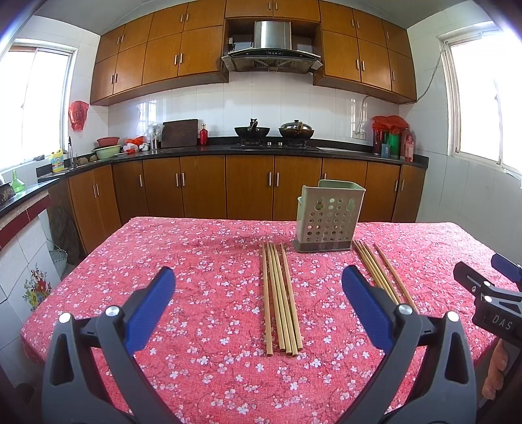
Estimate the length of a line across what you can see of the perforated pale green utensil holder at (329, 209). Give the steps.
Actual size ≈ 16.0 cm
Edge pixels: (326, 251), (333, 180)
Size in pixels = √((333 − 326)² + (251 − 180)²) = 71 px
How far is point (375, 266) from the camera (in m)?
0.356
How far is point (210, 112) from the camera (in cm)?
192.3
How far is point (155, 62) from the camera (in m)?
1.360
